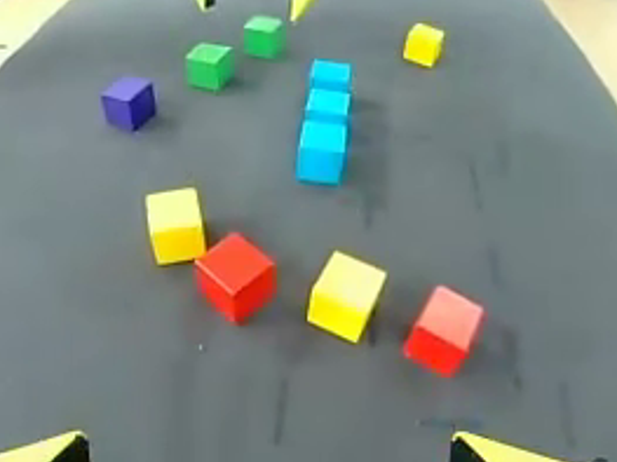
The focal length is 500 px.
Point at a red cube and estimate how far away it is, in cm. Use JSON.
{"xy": [442, 341], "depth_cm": 23.4}
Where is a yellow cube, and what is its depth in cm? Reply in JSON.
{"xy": [348, 289], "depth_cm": 24.7}
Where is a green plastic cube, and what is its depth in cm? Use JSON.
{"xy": [212, 62], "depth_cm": 38.1}
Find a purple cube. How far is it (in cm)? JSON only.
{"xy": [127, 102], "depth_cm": 34.3}
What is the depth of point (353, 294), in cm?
24.5
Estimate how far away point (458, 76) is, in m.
0.441
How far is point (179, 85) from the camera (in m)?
0.406
